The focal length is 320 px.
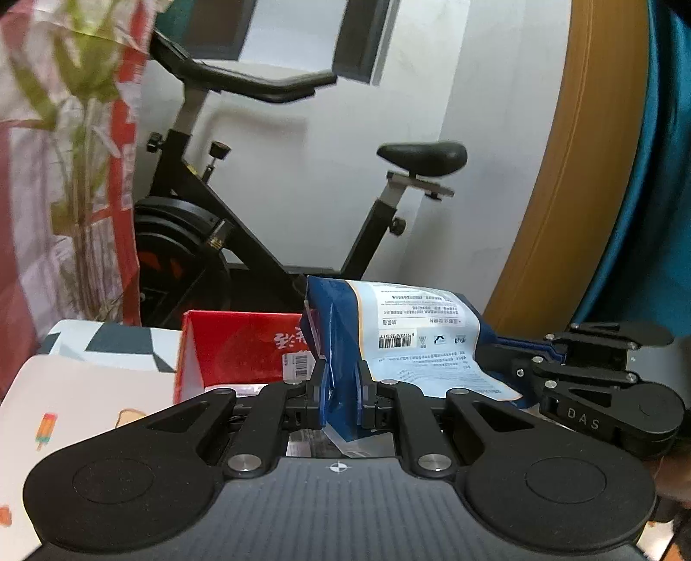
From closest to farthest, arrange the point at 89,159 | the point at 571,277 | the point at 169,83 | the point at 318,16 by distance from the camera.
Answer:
the point at 89,159 < the point at 571,277 < the point at 169,83 < the point at 318,16

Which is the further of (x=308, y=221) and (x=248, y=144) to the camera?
(x=308, y=221)

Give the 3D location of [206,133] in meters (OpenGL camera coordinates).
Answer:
(-0.431, 0.506, -0.895)

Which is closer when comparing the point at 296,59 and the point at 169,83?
the point at 169,83

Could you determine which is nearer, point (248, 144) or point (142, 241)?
point (142, 241)

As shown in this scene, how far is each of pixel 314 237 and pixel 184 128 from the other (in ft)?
1.988

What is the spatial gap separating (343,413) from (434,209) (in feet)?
3.432

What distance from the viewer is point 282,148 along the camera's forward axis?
97.0cm

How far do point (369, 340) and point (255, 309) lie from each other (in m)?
0.813

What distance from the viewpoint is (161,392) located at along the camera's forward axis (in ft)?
1.089

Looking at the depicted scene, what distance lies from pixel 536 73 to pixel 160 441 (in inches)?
36.09

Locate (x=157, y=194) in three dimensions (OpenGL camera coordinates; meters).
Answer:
(-0.464, 0.242, -0.707)

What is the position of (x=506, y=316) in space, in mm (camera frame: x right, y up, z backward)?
(400, -66, -698)

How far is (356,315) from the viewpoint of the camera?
165 millimetres

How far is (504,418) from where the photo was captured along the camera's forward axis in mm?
75

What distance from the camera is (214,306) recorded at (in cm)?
87.6

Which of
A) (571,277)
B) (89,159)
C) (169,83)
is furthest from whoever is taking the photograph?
(169,83)

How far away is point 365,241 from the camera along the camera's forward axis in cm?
88.8

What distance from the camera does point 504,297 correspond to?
2.298 feet

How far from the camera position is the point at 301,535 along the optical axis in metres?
0.039

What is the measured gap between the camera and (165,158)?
2.172 feet

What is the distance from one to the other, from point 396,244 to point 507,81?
0.740 meters

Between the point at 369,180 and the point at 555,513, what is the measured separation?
112.2 centimetres
